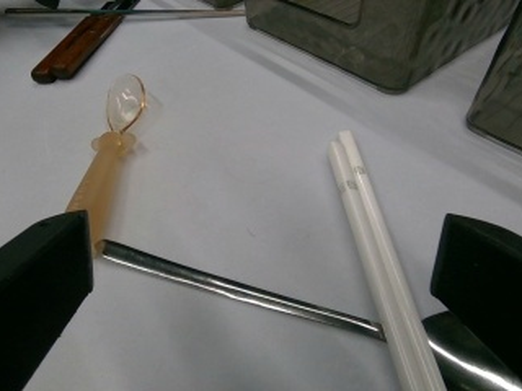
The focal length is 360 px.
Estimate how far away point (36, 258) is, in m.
0.067
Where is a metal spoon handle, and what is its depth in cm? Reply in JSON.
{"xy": [118, 253], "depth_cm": 16.4}
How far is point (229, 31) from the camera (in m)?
0.293
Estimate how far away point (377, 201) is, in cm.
16.5
